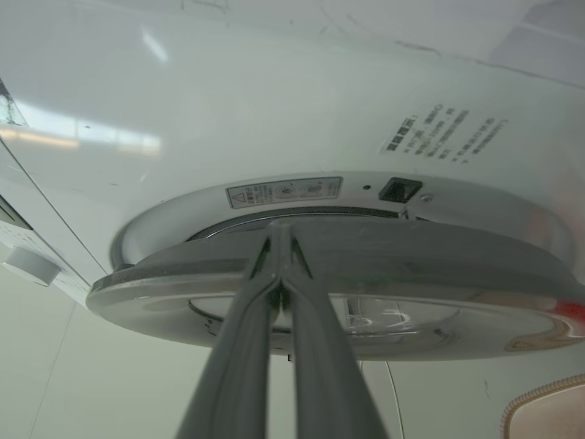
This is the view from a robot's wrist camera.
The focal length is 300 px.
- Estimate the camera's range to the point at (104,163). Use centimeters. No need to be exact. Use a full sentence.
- Seen from the camera, the point at (104,163) lies at a depth of 17 cm.
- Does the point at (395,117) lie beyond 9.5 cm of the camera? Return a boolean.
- True
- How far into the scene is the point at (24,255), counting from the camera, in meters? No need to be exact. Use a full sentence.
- In this image, the depth of the point at (24,255) is roughly 0.30 m.
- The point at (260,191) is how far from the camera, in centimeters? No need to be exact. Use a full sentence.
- The distance between the lens and the point at (260,191) is 22 cm.
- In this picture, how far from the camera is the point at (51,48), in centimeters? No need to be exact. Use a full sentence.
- The camera is separated from the point at (51,48) by 12 cm.
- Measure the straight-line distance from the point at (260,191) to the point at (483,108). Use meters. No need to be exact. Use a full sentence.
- The 3D distance between the point at (260,191) and the point at (483,108) comes to 0.14 m.
